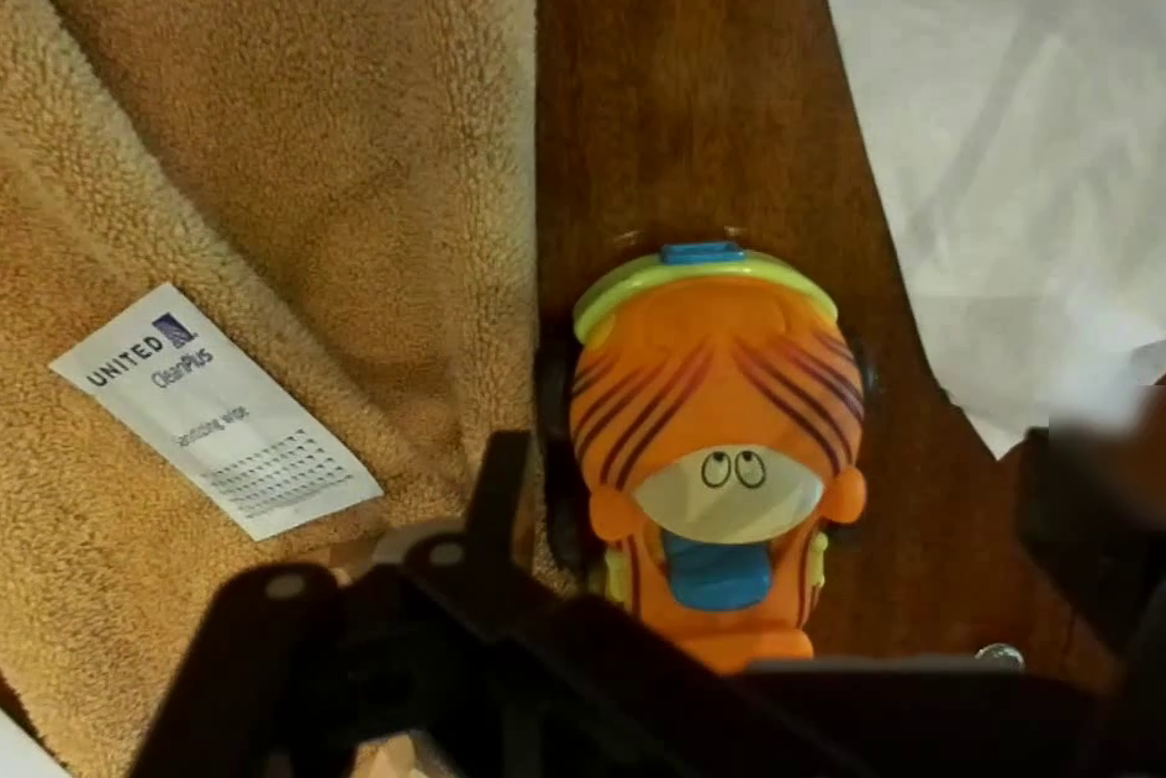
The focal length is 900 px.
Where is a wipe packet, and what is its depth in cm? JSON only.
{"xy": [216, 411], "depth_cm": 24.8}
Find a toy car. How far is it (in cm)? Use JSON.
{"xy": [721, 408], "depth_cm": 21.7}
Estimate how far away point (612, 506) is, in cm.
22.4
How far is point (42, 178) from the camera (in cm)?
20.9
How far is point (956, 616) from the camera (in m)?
0.322
